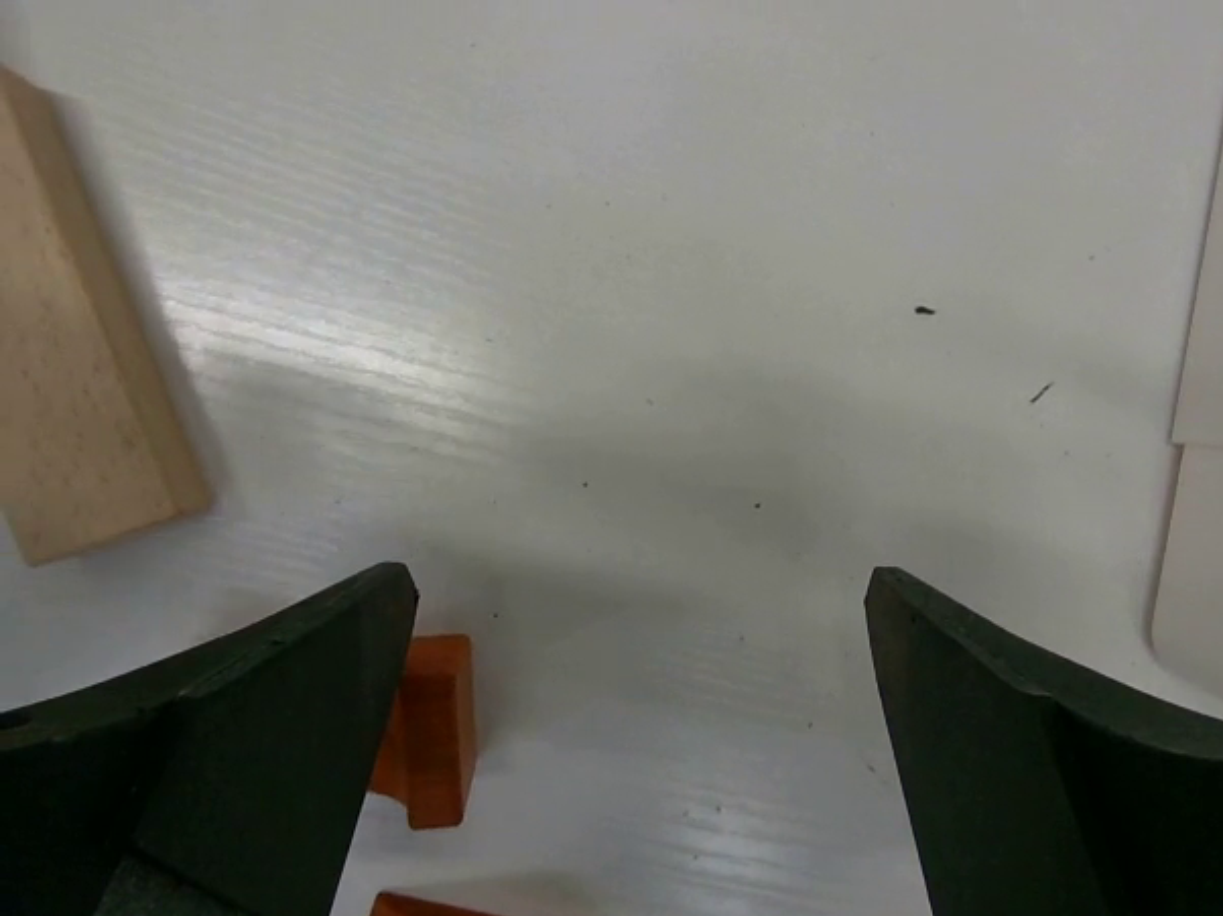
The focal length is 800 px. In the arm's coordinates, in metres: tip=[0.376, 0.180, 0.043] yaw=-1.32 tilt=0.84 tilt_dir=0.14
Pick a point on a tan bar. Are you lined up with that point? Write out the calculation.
Tan bar: pixel (80, 348)
Where the gripper would land, going straight down: (627, 564)
Error right in the image ≈ -0.102 m
Error up in the image ≈ 0.044 m
Image right, in the arm's axes = (cos(yaw), sin(yaw)) = (cos(-1.32), sin(-1.32)) = (0.248, -0.969)
Image up, in the arm's axes = (-sin(yaw), cos(yaw)) = (0.969, 0.248)
Move = error right × image right + error up × image up = -0.102 × (0.248, -0.969) + 0.044 × (0.969, 0.248) = (0.017, 0.110) m
Goal = tip + move = (0.376, 0.180) + (0.017, 0.110) = (0.393, 0.290) m
Distance to move = √(0.017² + 0.110²) = 0.111 m
Lined up (within 0.02 m)? 0.111 ≥ 0.02, so no
